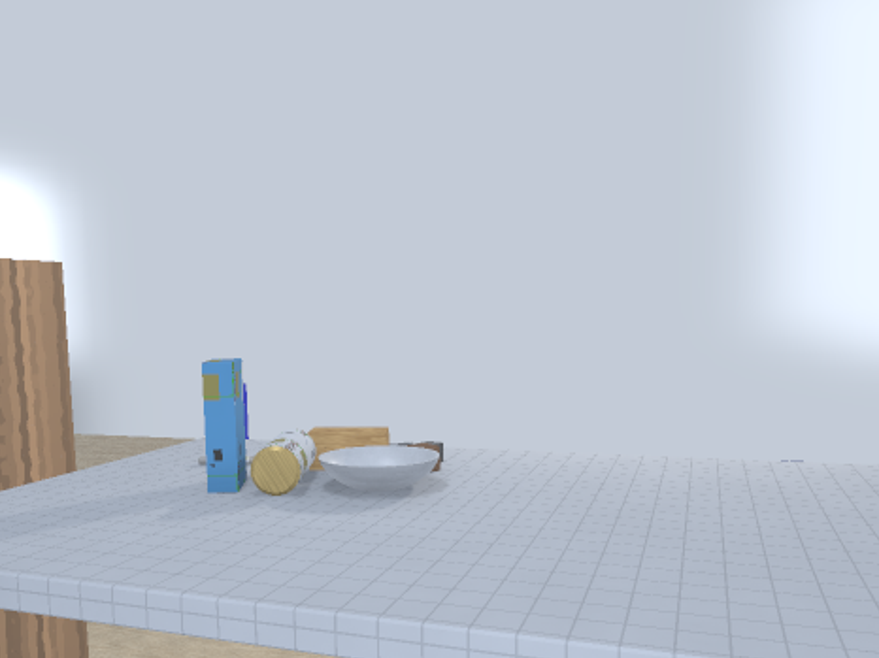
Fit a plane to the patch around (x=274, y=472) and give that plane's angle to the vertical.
0 degrees
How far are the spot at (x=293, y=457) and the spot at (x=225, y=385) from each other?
10.6 cm
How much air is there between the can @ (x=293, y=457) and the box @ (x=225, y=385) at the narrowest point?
1.7 cm
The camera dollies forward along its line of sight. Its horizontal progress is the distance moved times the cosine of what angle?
1 degree
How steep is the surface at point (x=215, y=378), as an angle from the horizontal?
90 degrees
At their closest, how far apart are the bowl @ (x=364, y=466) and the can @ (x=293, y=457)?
1.4 cm
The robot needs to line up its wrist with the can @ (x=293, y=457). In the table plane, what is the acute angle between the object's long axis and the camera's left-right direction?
89 degrees
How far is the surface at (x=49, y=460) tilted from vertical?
0 degrees
